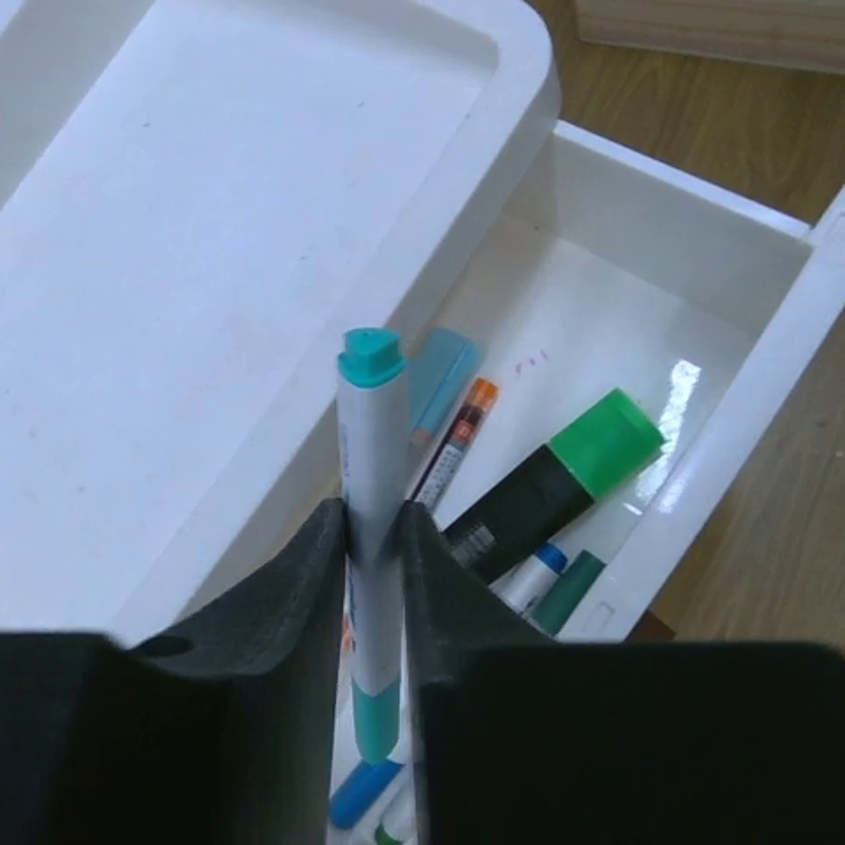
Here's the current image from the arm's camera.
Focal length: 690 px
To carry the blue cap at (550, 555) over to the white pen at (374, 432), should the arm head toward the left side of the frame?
yes
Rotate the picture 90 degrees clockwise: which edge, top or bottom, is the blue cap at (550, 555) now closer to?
bottom
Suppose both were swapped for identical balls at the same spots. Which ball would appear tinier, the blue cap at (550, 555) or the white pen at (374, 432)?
the blue cap
